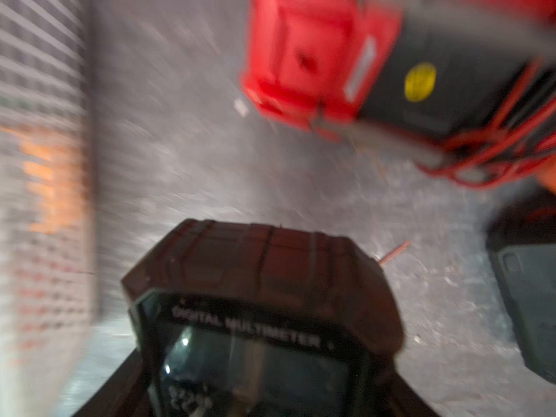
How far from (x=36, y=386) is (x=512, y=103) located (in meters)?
0.286

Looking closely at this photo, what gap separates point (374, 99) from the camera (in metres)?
0.127

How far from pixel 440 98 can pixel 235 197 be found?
13.6 centimetres

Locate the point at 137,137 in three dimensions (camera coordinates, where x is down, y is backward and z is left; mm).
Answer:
(-52, -172, 110)

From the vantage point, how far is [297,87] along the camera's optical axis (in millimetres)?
123

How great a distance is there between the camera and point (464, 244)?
0.198m

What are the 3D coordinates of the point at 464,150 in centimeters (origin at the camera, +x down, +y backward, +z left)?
(-2.8, -13.3, -9.7)

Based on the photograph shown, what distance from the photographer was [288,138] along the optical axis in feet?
0.578

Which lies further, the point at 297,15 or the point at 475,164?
the point at 475,164

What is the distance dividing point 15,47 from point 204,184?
4.70 inches

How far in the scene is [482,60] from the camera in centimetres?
10.6

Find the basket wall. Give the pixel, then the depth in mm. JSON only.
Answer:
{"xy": [32, 180], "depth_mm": 111}

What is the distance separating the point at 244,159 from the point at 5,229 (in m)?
0.137

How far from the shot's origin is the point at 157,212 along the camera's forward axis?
7.30 inches

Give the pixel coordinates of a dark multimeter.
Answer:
(260, 282)

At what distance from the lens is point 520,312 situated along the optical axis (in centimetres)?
18.6

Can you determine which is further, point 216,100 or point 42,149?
point 216,100

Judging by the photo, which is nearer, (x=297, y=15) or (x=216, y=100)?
(x=297, y=15)

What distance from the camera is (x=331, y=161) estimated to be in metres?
0.181
